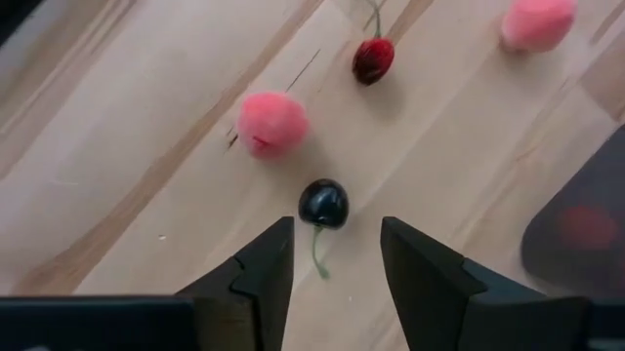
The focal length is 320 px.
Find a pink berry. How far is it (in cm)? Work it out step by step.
Pixel: (271, 123)
Edge pixels: (236, 125), (308, 125)
Span in pixels = 308 − 236 = 72 px
True span ≈ 3.2 cm
Depth = focal length × true span ÷ span in pixels = 320 × 3.2 ÷ 72 = 14.2 cm
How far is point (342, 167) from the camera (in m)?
0.171
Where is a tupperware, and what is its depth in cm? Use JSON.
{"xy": [586, 219], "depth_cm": 17.3}
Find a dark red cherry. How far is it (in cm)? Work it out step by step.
Pixel: (372, 59)
Edge pixels: (363, 41), (394, 48)
Span in pixels = √((394 − 363)² + (48 − 41)²) = 32 px
True span ≈ 1.5 cm
Depth = focal length × true span ÷ span in pixels = 320 × 1.5 ÷ 32 = 15.0 cm
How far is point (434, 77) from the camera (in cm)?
17.5
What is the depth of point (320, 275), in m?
0.173
